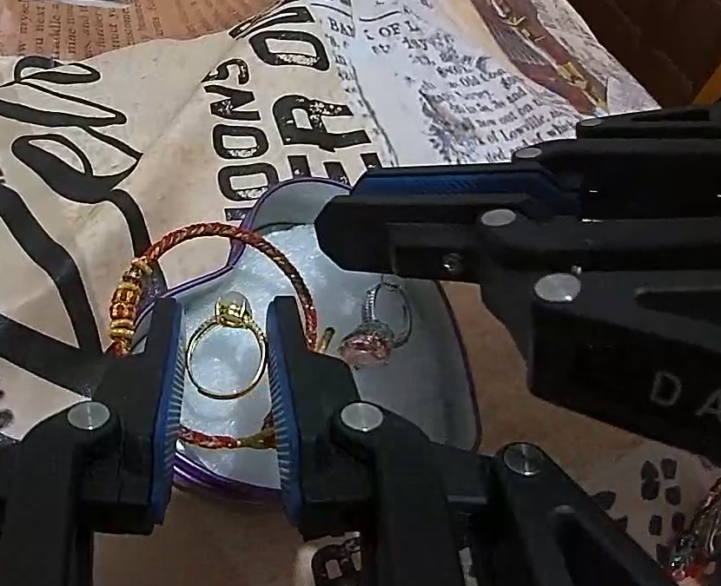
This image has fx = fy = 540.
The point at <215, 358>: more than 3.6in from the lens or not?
Yes
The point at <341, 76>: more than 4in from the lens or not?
Yes
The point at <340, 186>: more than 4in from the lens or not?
Yes
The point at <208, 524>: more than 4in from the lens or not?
Yes
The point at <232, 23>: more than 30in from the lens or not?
No
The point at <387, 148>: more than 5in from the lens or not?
Yes
